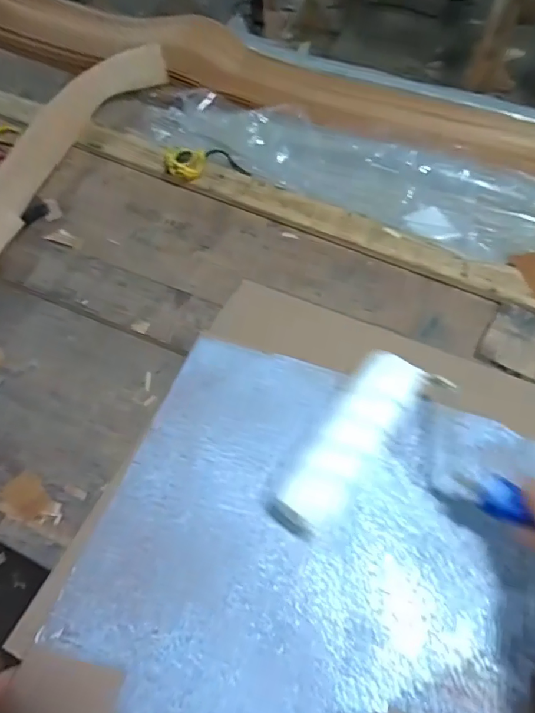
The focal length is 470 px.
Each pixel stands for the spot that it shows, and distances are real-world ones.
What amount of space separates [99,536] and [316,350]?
1.297 ft

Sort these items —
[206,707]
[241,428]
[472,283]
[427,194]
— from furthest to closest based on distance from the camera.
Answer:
[427,194] > [472,283] > [241,428] > [206,707]

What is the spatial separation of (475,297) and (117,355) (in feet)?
1.956

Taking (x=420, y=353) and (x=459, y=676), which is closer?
(x=459, y=676)

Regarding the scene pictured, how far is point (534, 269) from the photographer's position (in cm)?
83.5

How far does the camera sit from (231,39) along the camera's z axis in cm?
107.7

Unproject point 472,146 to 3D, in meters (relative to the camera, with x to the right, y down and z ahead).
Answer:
(0.422, -0.433, 0.967)

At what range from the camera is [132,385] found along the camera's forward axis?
0.710 meters

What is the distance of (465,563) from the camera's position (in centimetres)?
53.1

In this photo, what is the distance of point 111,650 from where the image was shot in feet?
1.660

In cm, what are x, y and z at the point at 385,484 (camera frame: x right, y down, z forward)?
(14.5, 15.7, 57.7)

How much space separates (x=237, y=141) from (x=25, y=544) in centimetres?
84.8

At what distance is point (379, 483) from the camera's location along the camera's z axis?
1.894 feet

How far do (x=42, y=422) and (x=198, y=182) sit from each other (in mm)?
543

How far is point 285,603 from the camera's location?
519mm

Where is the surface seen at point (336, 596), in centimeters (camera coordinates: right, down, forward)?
(7.6, 26.6, 52.1)

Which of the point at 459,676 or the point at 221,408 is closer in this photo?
the point at 459,676

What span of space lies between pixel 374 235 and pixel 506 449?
431 mm

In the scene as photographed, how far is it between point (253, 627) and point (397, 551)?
0.182 meters

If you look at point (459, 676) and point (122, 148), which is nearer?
point (459, 676)

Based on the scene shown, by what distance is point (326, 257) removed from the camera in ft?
2.738

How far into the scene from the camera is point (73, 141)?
3.327 ft

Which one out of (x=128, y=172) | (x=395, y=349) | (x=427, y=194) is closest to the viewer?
(x=395, y=349)
